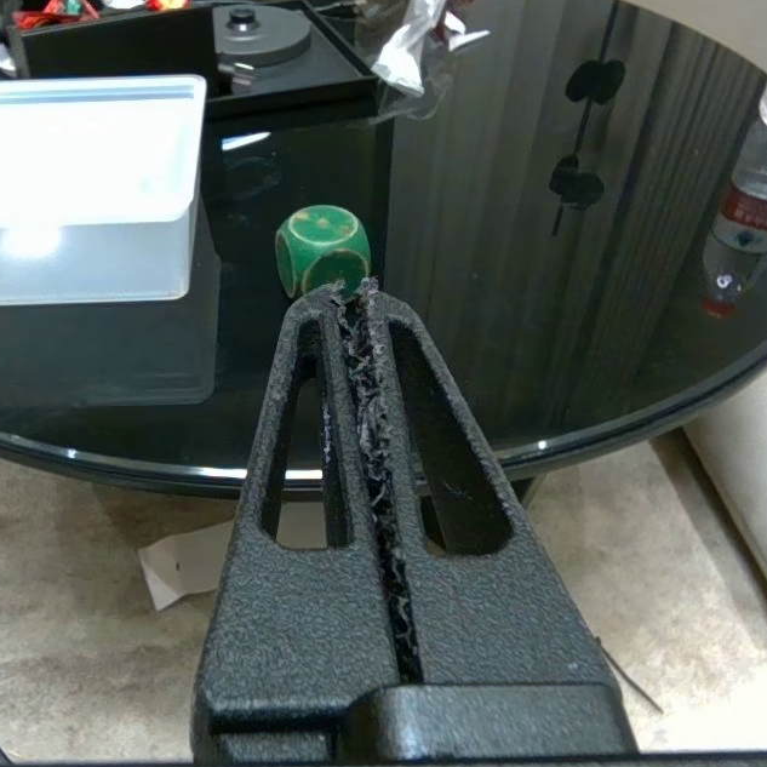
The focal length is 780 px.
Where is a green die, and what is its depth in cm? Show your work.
Pixel: (322, 236)
Edges: (275, 252), (370, 249)
Span in pixels = sqrt((370 - 275)**2 + (252 - 249)**2) = 95 px
Actual span ~ 5.9 cm
Distance from the camera = focal length * actual span / span in pixels = 780 * 5.9 / 95 = 48.4 cm
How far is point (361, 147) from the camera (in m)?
0.641
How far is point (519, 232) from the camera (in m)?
0.560
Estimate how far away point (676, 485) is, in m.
0.875
